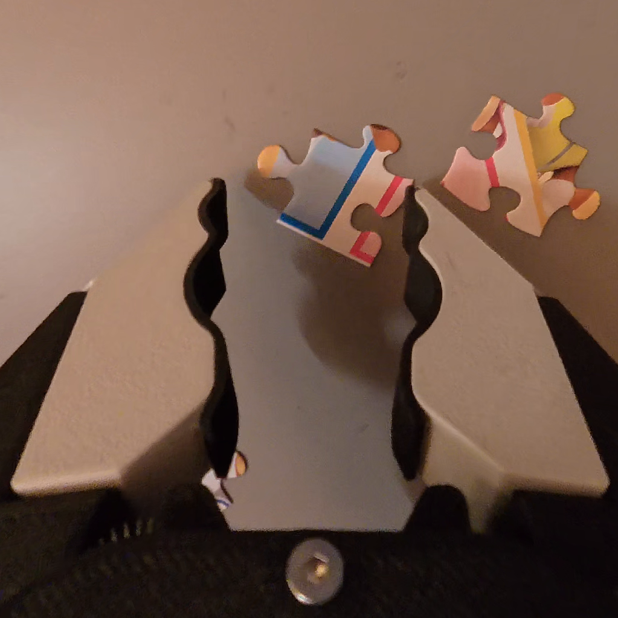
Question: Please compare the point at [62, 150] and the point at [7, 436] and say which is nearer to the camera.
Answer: The point at [7, 436]

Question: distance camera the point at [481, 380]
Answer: 77mm

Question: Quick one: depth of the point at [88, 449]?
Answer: 70mm

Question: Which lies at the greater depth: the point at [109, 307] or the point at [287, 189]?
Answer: The point at [287, 189]

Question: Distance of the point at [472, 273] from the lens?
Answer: 98mm

